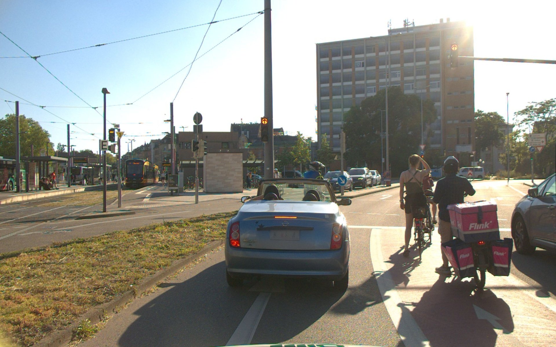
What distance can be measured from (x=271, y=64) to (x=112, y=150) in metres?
9.32

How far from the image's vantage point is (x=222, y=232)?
1070 cm

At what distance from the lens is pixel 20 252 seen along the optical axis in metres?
8.36

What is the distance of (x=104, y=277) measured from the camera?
616 centimetres

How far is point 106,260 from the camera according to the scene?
24.0ft

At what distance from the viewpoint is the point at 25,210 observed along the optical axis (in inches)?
848

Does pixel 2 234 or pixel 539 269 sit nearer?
pixel 539 269

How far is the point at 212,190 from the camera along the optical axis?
34345 mm

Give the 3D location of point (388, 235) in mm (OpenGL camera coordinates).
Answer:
(2598, -1513, -11431)

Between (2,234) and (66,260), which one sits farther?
(2,234)

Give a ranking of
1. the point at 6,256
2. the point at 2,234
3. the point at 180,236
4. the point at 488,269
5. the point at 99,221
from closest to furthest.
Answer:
the point at 488,269 < the point at 6,256 < the point at 180,236 < the point at 2,234 < the point at 99,221

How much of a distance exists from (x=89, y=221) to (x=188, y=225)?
19.4 feet

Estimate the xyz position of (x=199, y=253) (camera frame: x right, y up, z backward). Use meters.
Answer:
(-1.46, -1.38, -8.17)

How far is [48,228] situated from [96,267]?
830cm

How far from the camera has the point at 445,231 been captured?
23.6ft

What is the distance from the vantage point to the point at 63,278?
624cm

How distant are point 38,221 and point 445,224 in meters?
14.0

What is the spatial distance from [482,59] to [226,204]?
13.1 meters

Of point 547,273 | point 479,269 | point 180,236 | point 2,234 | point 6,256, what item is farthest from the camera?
point 2,234

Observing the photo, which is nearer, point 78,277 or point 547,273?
point 78,277

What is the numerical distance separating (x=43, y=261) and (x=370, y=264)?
5.29 m

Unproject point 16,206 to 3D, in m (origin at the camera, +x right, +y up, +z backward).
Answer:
(-14.23, -1.82, -25.03)

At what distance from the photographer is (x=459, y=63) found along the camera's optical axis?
16.8 metres
